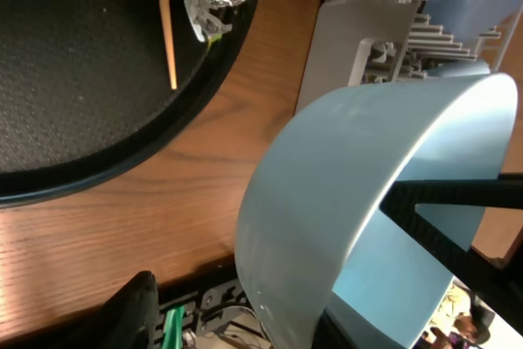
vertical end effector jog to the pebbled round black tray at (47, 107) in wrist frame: Up by 0.9 inches
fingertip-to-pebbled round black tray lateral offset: Left by 4.4 inches
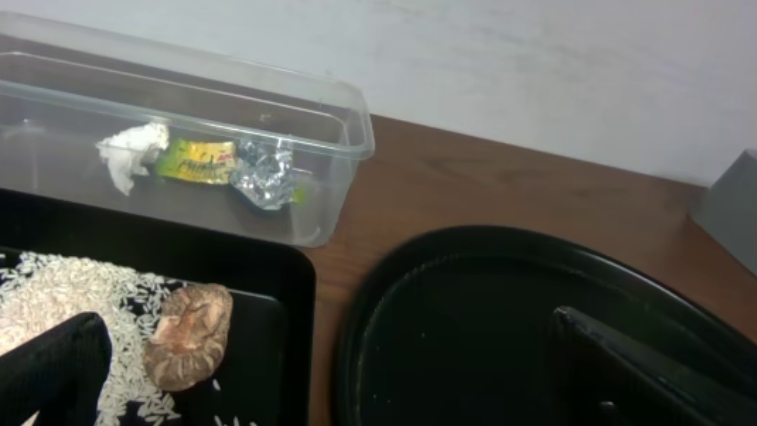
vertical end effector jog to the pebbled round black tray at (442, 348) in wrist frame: Down by 6.7 inches
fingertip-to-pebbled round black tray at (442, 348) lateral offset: Right by 3.1 inches
